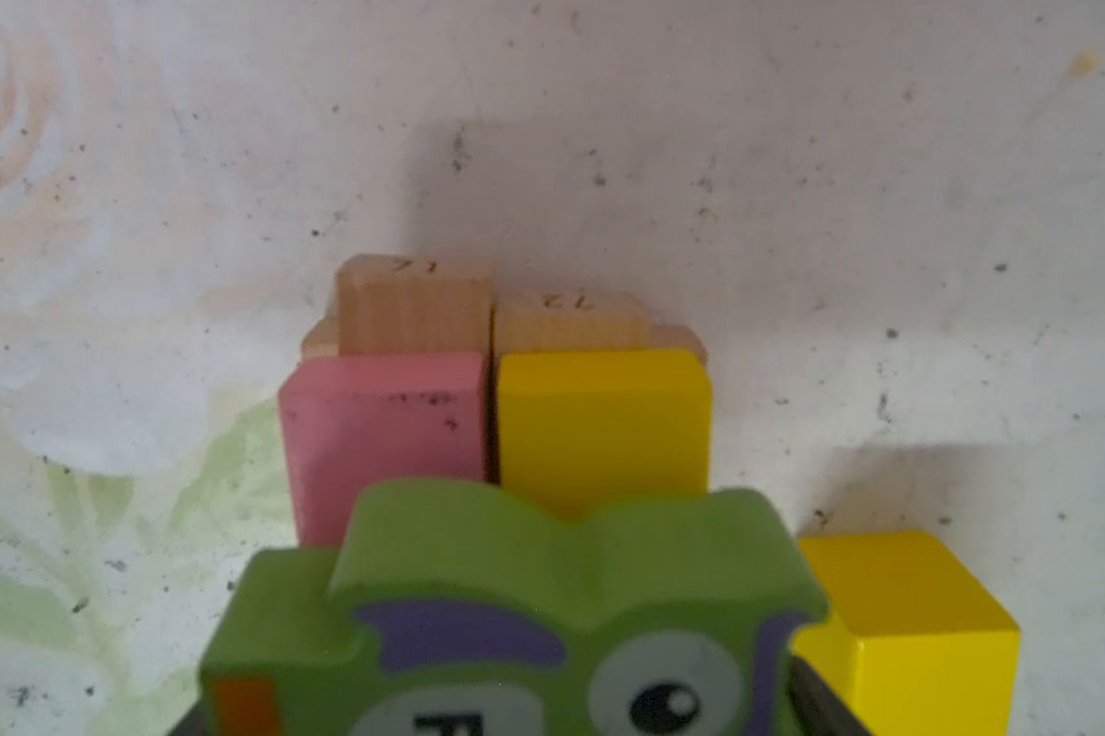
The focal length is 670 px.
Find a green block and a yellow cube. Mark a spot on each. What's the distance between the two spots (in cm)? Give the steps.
Green block: pixel (499, 686), depth ~ 7.4 cm
Yellow cube: pixel (598, 417), depth ~ 9.4 cm
Offset in the image plane ~ 2.8 cm
Depth offset = 9.4 - 7.4 = 2.0 cm
Total distance = sqrt(offset in the image plane**2 + depth offset**2) = sqrt(2.8**2 + 2.0**2) = 3.4 cm
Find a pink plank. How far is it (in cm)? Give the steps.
Position in the image: (380, 413)
Edge pixels: (286, 454), (485, 442)
Apparent size = sqrt((485 - 286)**2 + (454 - 442)**2) = 199 px
Actual size ~ 2.8 cm
Depth = focal length * actual size / apparent size = 670 * 2.8 / 199 = 9.4 cm
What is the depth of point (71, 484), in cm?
14.7
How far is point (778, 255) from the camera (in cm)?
13.1
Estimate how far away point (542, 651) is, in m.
0.073
